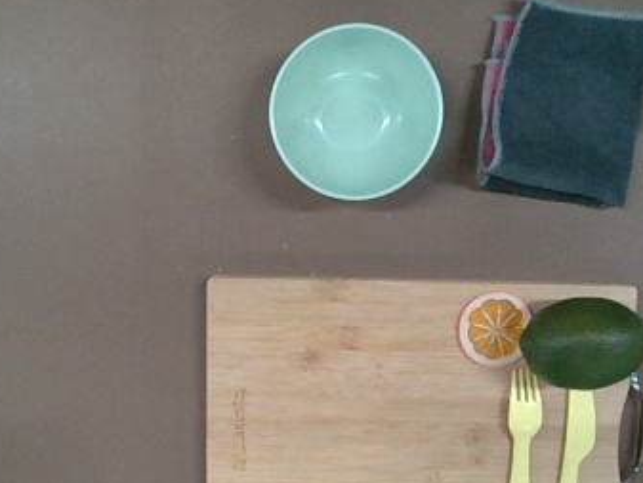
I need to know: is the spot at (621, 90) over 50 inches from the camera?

no

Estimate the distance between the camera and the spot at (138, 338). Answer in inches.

23.0

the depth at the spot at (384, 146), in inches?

22.0

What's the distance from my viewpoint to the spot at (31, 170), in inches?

22.5

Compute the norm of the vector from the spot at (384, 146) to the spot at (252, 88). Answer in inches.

4.3

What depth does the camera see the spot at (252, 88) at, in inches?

22.5

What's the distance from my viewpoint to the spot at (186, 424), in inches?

23.2

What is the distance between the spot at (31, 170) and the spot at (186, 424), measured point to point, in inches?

9.3

